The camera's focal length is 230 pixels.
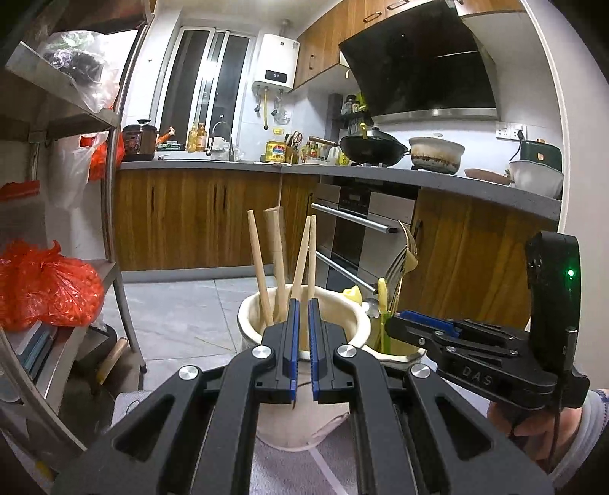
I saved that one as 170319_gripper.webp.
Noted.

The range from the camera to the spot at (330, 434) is 0.17 m.
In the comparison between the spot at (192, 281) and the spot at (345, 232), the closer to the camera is the spot at (345, 232).
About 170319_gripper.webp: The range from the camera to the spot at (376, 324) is 0.21 m.
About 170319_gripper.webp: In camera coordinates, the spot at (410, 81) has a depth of 0.93 m.
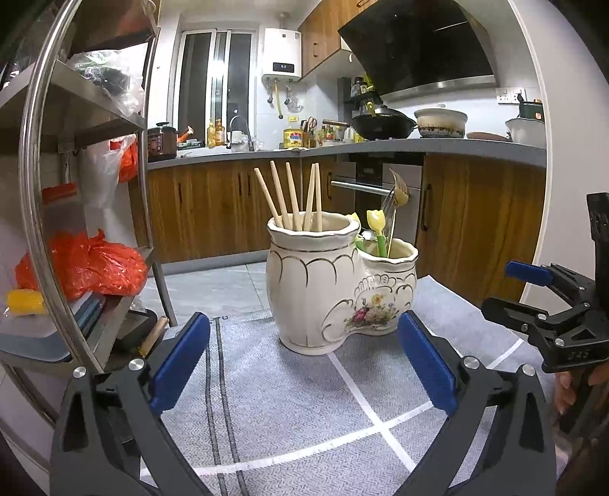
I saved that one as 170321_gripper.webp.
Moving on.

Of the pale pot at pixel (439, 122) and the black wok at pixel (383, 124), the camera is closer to the pale pot.
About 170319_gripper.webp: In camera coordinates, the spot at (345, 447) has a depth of 0.16 m.
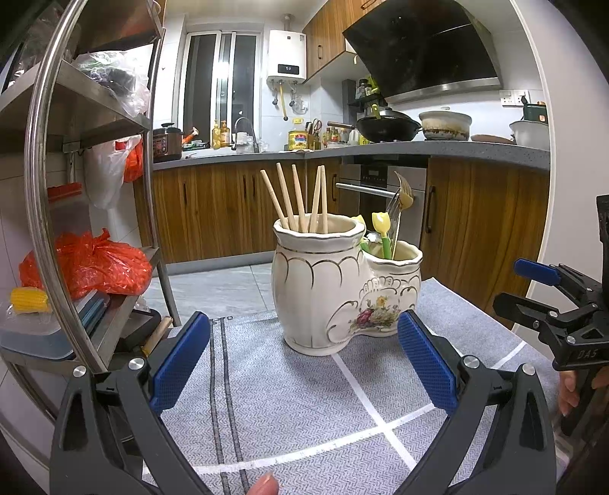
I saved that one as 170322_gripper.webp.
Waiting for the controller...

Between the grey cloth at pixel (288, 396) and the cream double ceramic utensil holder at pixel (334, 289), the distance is 0.11 m.
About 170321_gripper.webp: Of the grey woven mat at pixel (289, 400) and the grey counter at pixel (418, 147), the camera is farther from the grey counter.
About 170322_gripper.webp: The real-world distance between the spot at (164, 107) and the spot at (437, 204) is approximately 2.00 m.
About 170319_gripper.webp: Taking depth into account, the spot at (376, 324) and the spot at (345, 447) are 0.13 m apart.
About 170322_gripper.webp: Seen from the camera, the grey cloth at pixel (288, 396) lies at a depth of 0.18 m.
